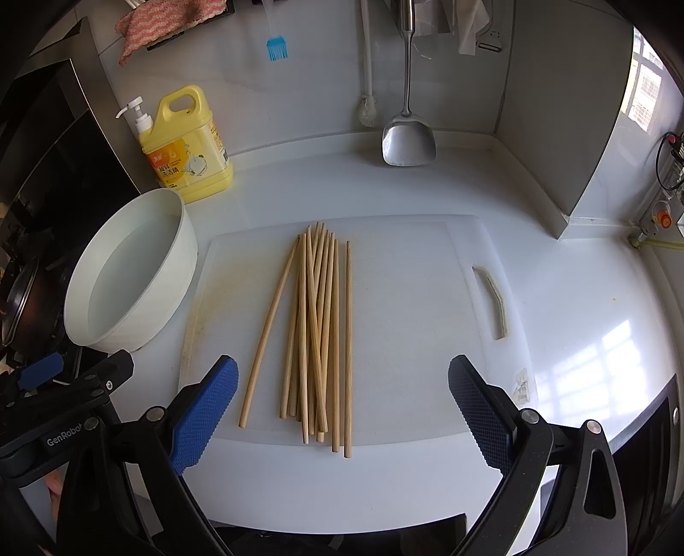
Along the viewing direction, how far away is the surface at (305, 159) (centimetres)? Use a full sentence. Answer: Looking through the camera, the surface at (305, 159) is about 45.5 cm away.
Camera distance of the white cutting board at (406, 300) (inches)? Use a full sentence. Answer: The white cutting board at (406, 300) lies at roughly 10.9 in from the camera.
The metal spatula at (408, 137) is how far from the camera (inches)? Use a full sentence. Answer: The metal spatula at (408, 137) has a depth from the camera of 14.5 in.
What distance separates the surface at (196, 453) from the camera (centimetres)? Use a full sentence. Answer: The distance between the lens and the surface at (196, 453) is 6.6 cm.
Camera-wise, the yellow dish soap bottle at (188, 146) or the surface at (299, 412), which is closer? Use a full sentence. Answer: In the depth comparison of the yellow dish soap bottle at (188, 146) and the surface at (299, 412), the closer one is the surface at (299, 412).
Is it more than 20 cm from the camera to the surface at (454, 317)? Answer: Yes
